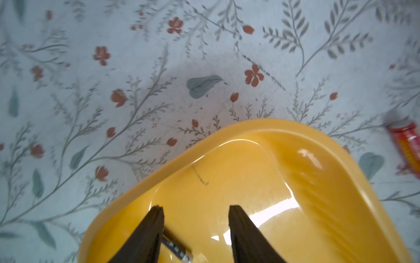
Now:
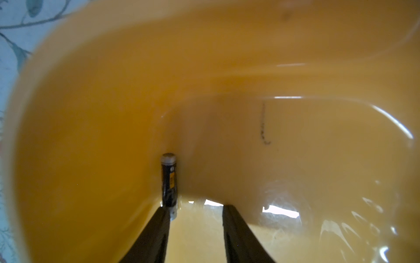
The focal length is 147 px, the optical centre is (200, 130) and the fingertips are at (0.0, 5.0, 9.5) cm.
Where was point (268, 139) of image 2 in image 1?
[206, 181]
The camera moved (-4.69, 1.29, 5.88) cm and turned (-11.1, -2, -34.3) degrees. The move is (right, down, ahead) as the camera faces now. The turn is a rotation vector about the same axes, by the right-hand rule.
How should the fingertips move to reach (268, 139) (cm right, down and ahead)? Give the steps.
Match in image 1: (206, 181)
Lens distortion: small
Without the rotation = (206, 181) rotated by (11.1, 2, 34.3) degrees = (190, 149)
Shift in x = 190 - 268 = -78 px
Pixels from centre = 190 - 200 = -10 px
Depth = (focal length · move right - pixels from centre · move ahead) / shift = (147 · (-4.69) - (-10) · 5.88) / (-78) = (-689.43 - (-58.8)) / (-78) = -630.63 / (-78) = 8.1 cm
Right of the camera = (x - centre x) · depth / focal length = (268 - 200) · 8.1 / 147 = 3.7 cm
Down from the camera = (y - centre y) · depth / focal length = (139 - 130) · 8.1 / 147 = 0.5 cm
From the fingertips = (right, down, depth) - fingertips = (3.7, 0.5, 8.1) - (0.0, 5.0, 9.5) = (3.7, -4.5, -1.4) cm
Would the fingertips close on that exact spot? no
